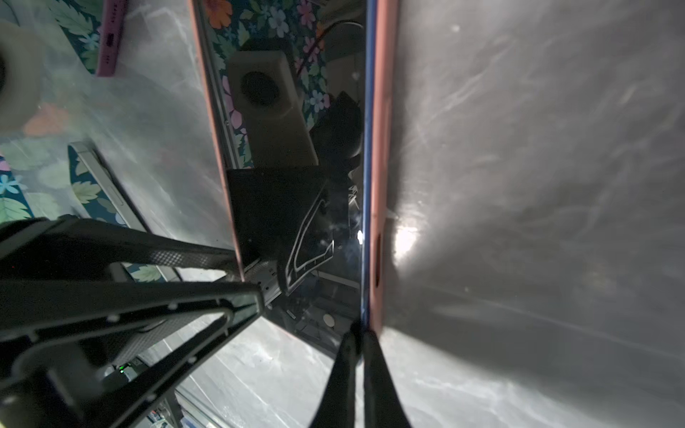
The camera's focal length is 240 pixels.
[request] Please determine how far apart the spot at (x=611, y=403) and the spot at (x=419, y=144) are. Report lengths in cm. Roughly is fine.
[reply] approximately 9 centimetres
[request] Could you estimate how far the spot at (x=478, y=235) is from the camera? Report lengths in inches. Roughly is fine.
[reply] approximately 3 inches
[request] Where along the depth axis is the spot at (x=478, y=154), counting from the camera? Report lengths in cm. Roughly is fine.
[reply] approximately 7 centimetres
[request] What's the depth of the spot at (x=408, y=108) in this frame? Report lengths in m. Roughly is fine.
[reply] approximately 0.07 metres
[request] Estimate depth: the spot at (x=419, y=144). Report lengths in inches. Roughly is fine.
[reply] approximately 3 inches
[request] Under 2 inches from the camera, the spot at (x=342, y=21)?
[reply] no
